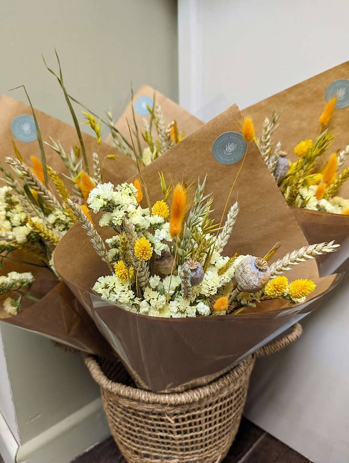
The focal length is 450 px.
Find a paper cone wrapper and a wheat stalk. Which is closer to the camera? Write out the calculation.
Paper cone wrapper: pixel (252, 235), depth: about 65.1 cm
Wheat stalk: pixel (91, 233), depth: about 54.7 cm
Compare the depths: 54.7 < 65.1
Closer: wheat stalk
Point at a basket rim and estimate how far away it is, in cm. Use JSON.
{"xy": [164, 396], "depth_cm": 64.3}
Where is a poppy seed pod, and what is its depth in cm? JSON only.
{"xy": [252, 274], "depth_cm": 53.2}
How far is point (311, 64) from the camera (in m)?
0.842
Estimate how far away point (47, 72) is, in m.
0.838
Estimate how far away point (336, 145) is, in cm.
75.2
